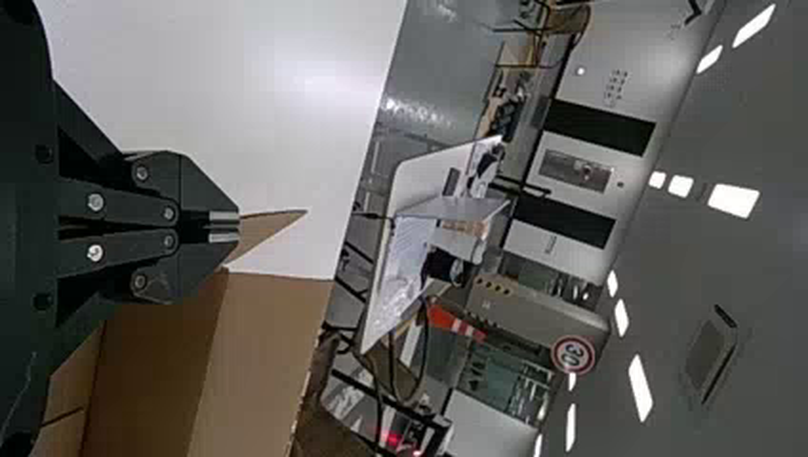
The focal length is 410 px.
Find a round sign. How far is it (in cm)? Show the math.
Location: (574, 351)
Edges: (553, 356), (595, 356)
Apparent size = 595 - 553 = 42 px
Real size ~ 44.3 cm
Depth = focal length * real size / apparent size = 410 * 44.3 / 42 = 432.5 cm
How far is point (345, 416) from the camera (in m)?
3.74
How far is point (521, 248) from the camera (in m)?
10.44
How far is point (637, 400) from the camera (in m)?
4.80
